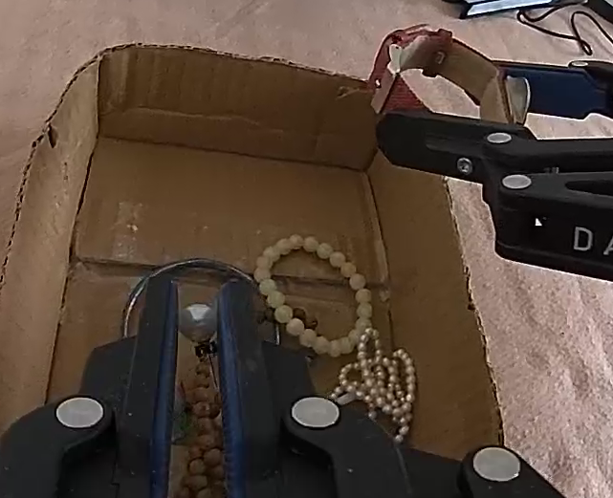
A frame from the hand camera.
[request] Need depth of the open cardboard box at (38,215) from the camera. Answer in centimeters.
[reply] The depth is 21.4 cm.
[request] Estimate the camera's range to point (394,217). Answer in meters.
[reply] Maybe 0.302 m.
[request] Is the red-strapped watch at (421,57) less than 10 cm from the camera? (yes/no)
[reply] No.
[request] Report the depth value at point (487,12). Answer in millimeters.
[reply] It's 494 mm away.
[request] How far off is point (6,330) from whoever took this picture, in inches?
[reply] 7.1 in from the camera.
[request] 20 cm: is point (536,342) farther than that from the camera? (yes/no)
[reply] Yes.
